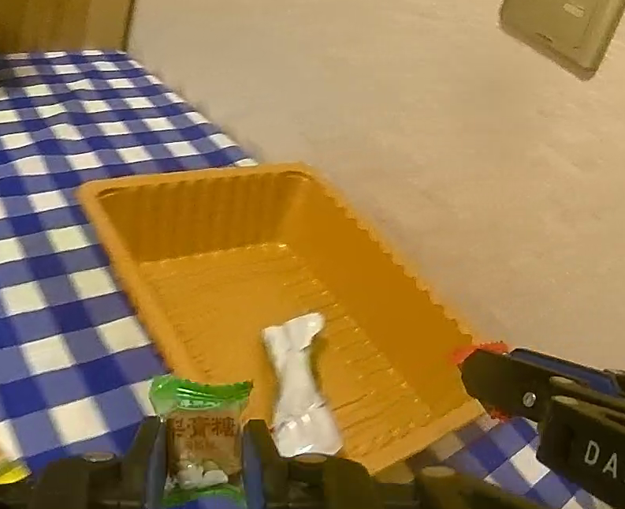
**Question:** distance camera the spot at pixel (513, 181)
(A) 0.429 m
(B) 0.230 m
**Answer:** A

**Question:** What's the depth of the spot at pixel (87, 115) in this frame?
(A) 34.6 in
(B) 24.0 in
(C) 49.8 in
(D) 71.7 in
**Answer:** B

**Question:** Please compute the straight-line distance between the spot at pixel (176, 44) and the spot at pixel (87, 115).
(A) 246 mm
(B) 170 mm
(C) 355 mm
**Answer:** B

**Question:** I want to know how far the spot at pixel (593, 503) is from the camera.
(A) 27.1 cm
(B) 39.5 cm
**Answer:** B

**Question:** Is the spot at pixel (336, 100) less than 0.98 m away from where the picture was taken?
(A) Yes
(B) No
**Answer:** A

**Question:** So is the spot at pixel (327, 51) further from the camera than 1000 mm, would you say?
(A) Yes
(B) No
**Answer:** B

